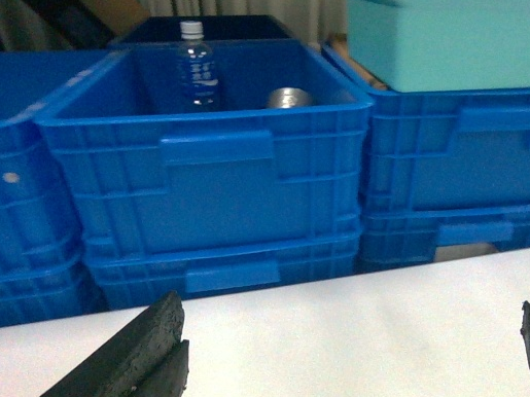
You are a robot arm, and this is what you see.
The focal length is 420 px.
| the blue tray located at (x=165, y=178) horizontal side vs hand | Left |
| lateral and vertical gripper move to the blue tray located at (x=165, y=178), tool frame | Left 16.1 centimeters; down 10.7 centimeters |
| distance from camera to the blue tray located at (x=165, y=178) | 40.6 centimeters |
